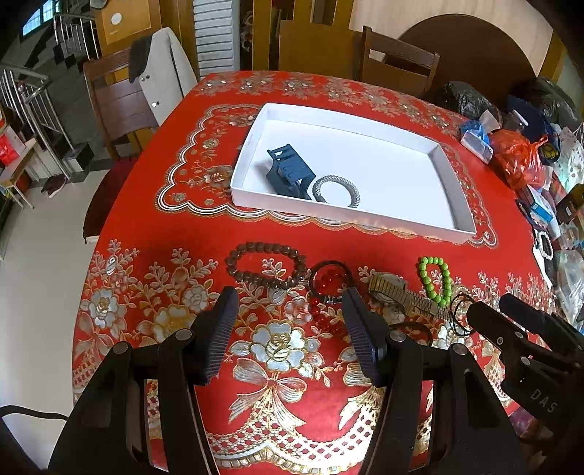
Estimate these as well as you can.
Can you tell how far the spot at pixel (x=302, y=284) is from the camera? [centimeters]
It's about 22.2 cm away.
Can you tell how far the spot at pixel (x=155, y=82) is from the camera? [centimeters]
It's about 56.6 cm away.
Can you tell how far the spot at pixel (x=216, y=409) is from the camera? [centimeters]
It's about 15.4 cm away.
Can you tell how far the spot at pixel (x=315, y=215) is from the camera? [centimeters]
It's about 25.6 cm away.
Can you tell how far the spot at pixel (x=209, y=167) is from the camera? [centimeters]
It's about 29.2 cm away.
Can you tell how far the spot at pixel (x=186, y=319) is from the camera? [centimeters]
It's about 19.3 cm away.
